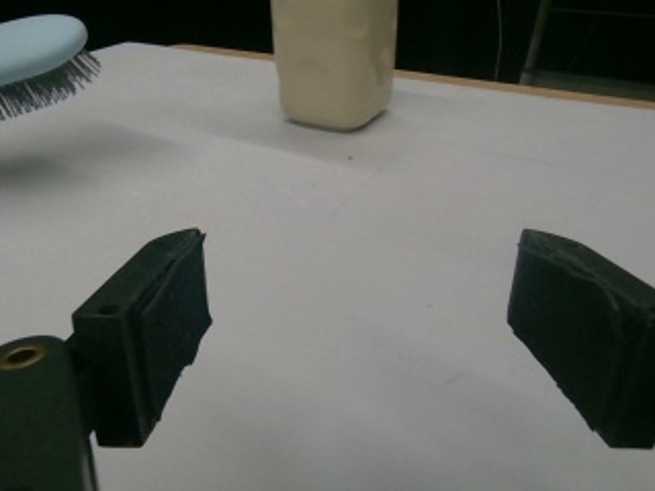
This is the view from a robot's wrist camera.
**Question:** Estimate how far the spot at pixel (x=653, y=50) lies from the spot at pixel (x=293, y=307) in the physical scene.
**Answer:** Approx. 159.8 centimetres

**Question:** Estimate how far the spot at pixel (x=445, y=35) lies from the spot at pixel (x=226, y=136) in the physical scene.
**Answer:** Approx. 140.0 centimetres

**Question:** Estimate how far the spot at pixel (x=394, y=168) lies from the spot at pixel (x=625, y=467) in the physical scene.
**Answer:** Approx. 21.3 centimetres

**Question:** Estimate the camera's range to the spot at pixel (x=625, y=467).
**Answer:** Approx. 14.1 centimetres

